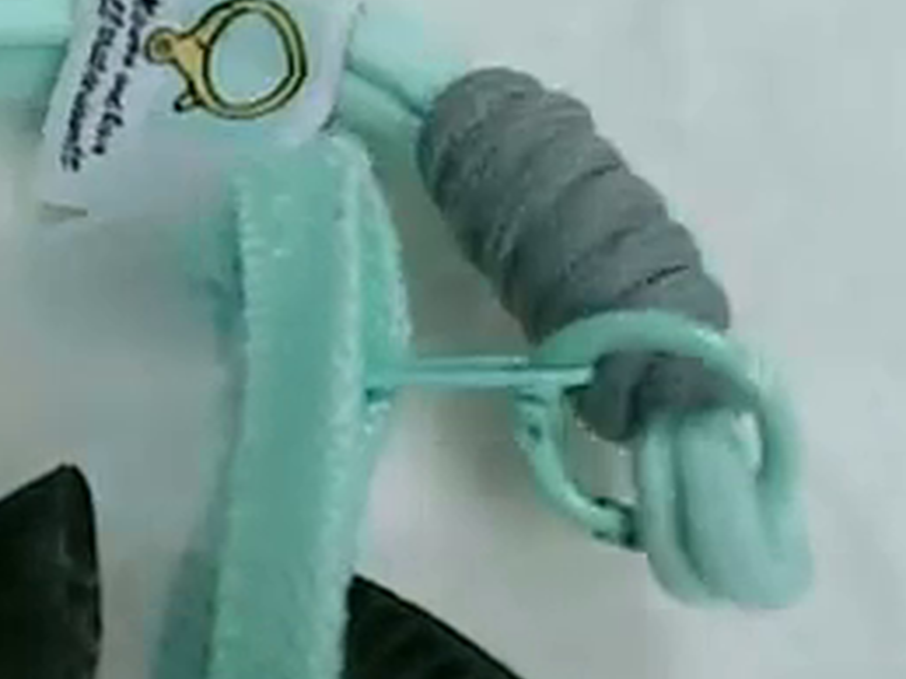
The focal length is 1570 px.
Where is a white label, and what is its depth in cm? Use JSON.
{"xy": [204, 64], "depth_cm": 16.8}
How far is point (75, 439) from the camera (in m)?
0.171
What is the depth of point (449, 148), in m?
0.158
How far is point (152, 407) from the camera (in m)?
0.170
